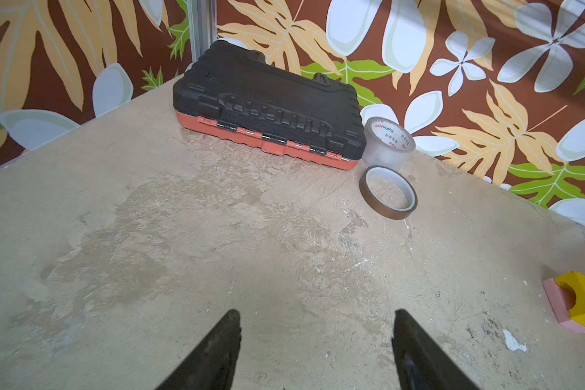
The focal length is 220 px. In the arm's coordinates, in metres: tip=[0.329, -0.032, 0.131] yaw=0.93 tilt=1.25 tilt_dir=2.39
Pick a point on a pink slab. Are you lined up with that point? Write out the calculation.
Pink slab: pixel (557, 303)
Going straight down, the gripper lands at: (269, 373)
Offset right in the image: about 0.387 m
Offset up in the image: about 0.082 m
Image right, in the arm's axes = (cos(yaw), sin(yaw)) = (cos(0.93), sin(0.93)) = (0.598, 0.802)
Image up, in the arm's axes = (-sin(yaw), cos(yaw)) = (-0.802, 0.598)
Move = offset right * image right + offset up * image up = 0.387 * (0.598, 0.802) + 0.082 * (-0.802, 0.598) = (0.166, 0.359) m
New position = tip + move = (0.329, -0.032) + (0.166, 0.359) = (0.495, 0.327) m
Distance to move = sqrt(0.166^2 + 0.359^2) = 0.396 m
Lined up (within 0.02 m)? 0.396 >= 0.02, so no
